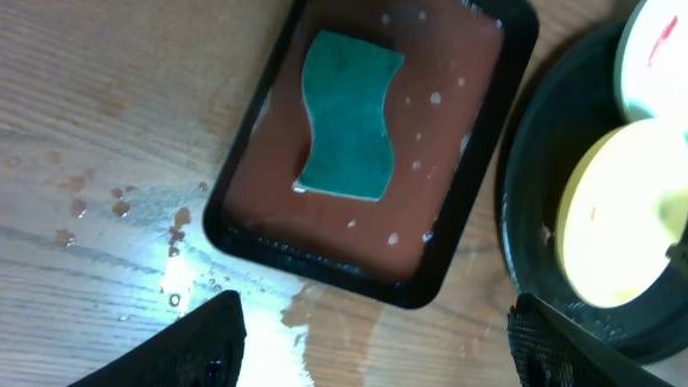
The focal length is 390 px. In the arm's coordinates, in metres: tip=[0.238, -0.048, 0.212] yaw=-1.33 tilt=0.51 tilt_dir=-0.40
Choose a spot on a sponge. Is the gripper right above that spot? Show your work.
Sponge: at (345, 114)
Going straight down, the gripper lands at: (287, 204)
Error right in the image ~ 0.041 m
Error up in the image ~ 0.069 m
Image right, in the arm's axes = (cos(yaw), sin(yaw)) = (cos(-1.33), sin(-1.33)) = (0.238, -0.971)
Image up, in the arm's axes = (-sin(yaw), cos(yaw)) = (0.971, 0.238)
Move = error right * image right + error up * image up = 0.041 * (0.238, -0.971) + 0.069 * (0.971, 0.238) = (0.077, -0.023) m
New position = tip + move = (0.238, -0.048) + (0.077, -0.023) = (0.315, -0.071) m
Length of the move = sqrt(0.077**2 + (-0.023)**2) = 0.080 m
Lined up (within 0.02 m)? 0.080 >= 0.02, so no
